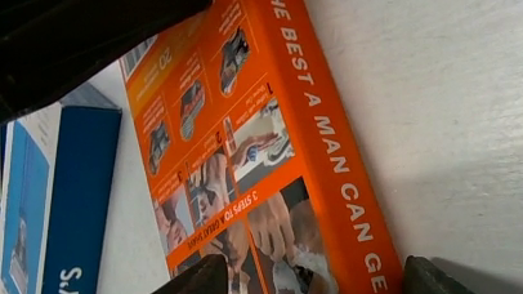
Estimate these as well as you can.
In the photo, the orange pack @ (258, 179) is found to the left of the gripper.
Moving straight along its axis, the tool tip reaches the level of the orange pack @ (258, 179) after 2.8 centimetres.
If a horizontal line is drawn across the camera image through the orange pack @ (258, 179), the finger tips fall below it.
